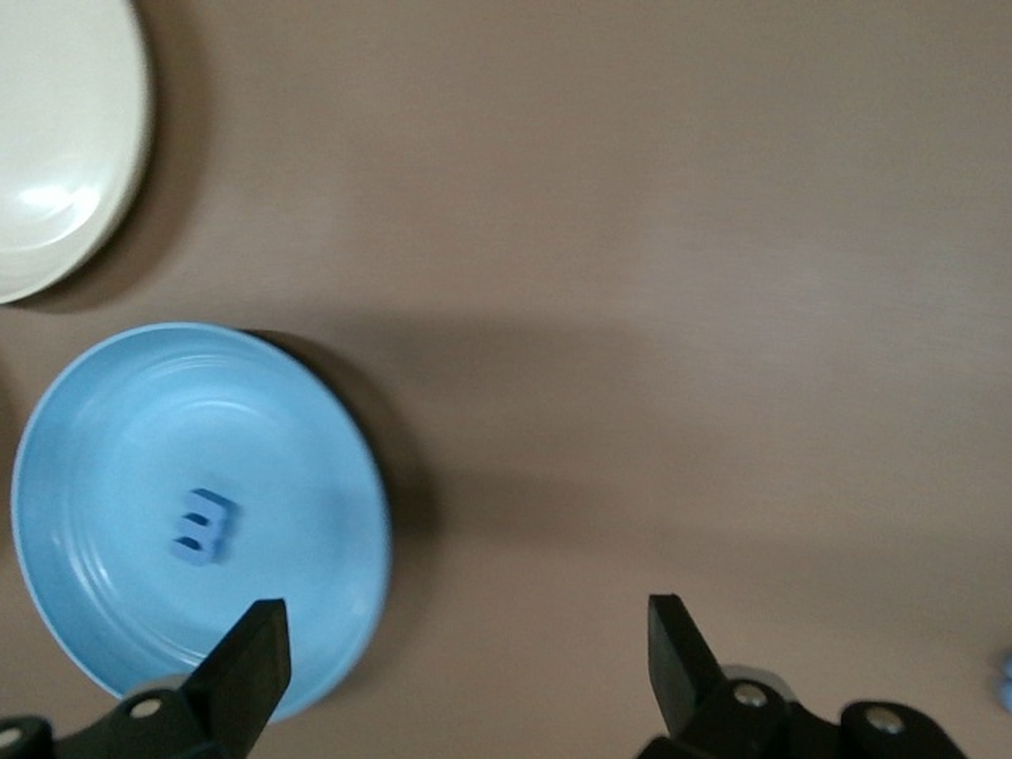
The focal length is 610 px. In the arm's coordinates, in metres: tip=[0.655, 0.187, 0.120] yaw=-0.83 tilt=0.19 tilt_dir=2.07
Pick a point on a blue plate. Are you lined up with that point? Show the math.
Blue plate: pixel (195, 478)
Going straight down, the gripper lands at: (533, 491)
Gap right in the image ≈ -0.171 m
Gap up in the image ≈ 0.003 m
Image right, in the arm's axes = (cos(yaw), sin(yaw)) = (cos(-0.83), sin(-0.83)) = (0.675, -0.738)
Image up, in the arm's axes = (-sin(yaw), cos(yaw)) = (0.738, 0.675)
Move = gap right × image right + gap up × image up = -0.171 × (0.675, -0.738) + 0.003 × (0.738, 0.675) = (-0.113, 0.128) m
Target = tip + move = (0.655, 0.187) + (-0.113, 0.128) = (0.542, 0.315) m
Length of the move = √((-0.113)² + 0.128²) = 0.171 m
Lined up (within 0.02 m)? 0.171 ≥ 0.02, so no
